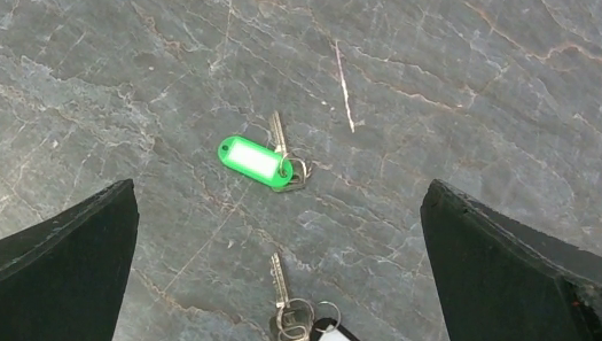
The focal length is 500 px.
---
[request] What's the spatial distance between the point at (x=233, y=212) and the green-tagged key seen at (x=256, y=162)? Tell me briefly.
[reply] Roughly 3.4 centimeters.
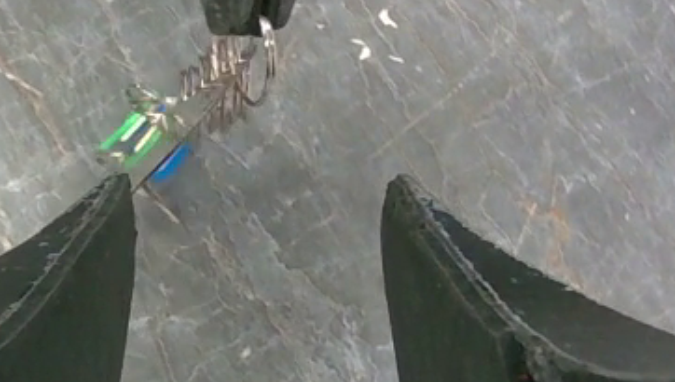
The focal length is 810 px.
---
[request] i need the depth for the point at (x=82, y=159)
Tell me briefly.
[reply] About 33.8 centimeters.
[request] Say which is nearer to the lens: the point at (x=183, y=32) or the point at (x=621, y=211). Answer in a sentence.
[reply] The point at (x=183, y=32) is the nearer one.
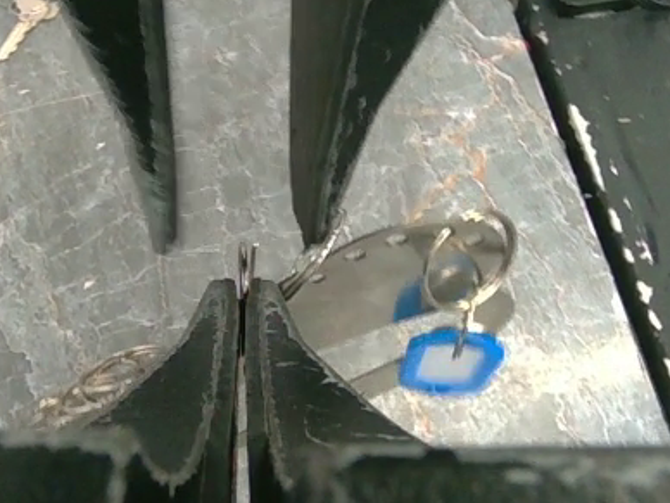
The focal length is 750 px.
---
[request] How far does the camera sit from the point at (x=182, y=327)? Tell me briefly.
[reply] Looks like 32.0 centimeters.
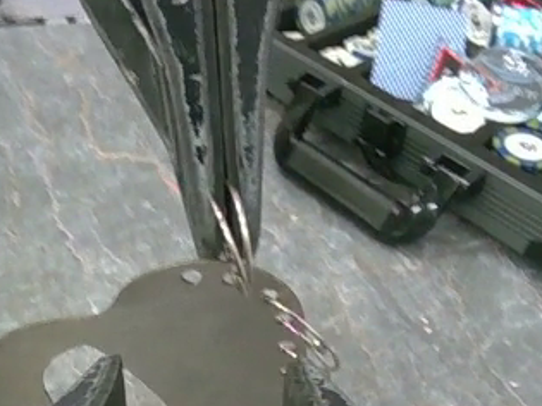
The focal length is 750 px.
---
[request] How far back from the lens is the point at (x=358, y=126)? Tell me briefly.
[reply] 52.8 centimeters.
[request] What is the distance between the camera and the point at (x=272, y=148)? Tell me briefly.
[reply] Estimated at 54.0 centimeters.
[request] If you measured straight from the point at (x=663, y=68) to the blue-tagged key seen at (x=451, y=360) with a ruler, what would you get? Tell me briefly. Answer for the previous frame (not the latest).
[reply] Somewhere around 24.7 centimeters.
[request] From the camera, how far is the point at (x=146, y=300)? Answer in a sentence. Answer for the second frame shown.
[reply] It's about 33.6 centimeters away.
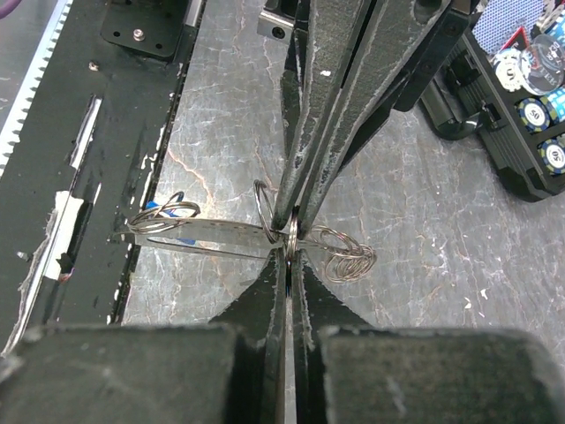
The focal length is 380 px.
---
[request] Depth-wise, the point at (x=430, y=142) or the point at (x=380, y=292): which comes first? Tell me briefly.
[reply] The point at (x=380, y=292), by the look of it.
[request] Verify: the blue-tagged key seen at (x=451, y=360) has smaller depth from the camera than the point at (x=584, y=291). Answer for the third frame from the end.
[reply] yes
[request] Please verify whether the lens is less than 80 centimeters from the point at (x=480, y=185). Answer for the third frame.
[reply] yes
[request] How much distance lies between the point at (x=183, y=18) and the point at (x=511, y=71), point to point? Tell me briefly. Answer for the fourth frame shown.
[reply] Around 43.7 centimeters.
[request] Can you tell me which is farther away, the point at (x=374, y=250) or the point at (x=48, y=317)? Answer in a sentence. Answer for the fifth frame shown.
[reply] The point at (x=374, y=250) is more distant.
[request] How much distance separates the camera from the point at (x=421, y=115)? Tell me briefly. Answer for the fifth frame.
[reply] 44.2 centimeters or so.
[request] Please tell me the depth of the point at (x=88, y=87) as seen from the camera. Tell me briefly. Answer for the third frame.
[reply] Around 37.1 centimeters.
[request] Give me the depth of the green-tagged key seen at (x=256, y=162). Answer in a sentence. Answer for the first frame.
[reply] It's about 30.5 centimeters away.
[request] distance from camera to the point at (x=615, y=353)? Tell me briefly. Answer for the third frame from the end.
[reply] Approximately 31.7 centimeters.
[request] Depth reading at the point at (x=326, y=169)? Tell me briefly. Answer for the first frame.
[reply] 32.3 centimeters from the camera.
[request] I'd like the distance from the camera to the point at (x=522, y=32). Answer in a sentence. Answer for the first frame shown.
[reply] The camera is 39.2 centimeters from the point at (x=522, y=32).
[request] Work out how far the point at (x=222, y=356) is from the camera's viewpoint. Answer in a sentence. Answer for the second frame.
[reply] The camera is 34.4 centimeters from the point at (x=222, y=356).
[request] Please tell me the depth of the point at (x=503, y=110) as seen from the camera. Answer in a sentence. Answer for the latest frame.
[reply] The depth is 39.8 centimeters.
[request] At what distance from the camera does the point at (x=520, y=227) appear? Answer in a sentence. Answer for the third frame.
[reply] I'd estimate 33.9 centimeters.
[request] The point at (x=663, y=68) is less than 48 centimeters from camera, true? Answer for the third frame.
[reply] yes
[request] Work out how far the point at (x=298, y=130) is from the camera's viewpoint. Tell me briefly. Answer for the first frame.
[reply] Maybe 32.5 centimeters.
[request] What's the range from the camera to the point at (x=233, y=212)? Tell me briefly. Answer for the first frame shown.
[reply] About 30.2 centimeters.
